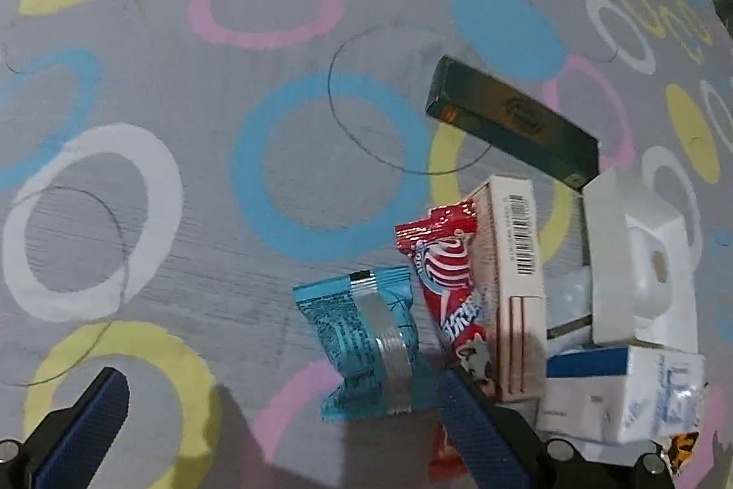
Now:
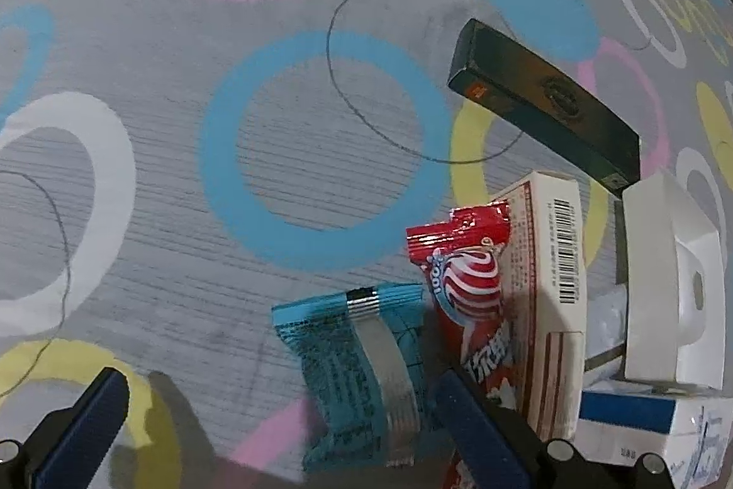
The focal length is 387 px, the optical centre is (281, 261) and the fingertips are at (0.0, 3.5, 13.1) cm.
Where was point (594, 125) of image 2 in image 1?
[553, 135]
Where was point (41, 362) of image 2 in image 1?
[102, 341]
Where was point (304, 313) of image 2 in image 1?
[318, 292]
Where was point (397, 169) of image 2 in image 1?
[387, 181]
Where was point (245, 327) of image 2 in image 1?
[273, 304]
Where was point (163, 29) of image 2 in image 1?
[195, 73]
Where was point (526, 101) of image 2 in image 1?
[491, 120]
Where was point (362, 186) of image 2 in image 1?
[359, 196]
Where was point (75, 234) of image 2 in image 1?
[132, 237]
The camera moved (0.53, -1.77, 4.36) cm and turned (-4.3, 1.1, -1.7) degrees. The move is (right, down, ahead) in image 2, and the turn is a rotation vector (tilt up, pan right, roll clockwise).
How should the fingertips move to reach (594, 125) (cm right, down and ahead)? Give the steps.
Match in image 1: (553, 135)
Lens distortion: too large to triangulate
Depth ~ 14.5 cm
Right of the camera ~ 16.5 cm
Down from the camera ~ -7.2 cm
Offset = (right, down, depth) - fingertips = (16.5, -7.2, 14.5) - (0.0, 3.5, 13.1) = (16.5, -10.7, 1.4) cm
If I closed now, would that point be between the fingertips? no
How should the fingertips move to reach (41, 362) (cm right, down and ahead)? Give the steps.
Match in image 1: (102, 341)
Lens distortion: too large to triangulate
Depth ~ 13.7 cm
Right of the camera ~ -10.2 cm
Down from the camera ~ 4.3 cm
Offset = (right, down, depth) - fingertips = (-10.2, 4.3, 13.7) - (0.0, 3.5, 13.1) = (-10.2, 0.8, 0.6) cm
If I closed now, would that point be between the fingertips? no
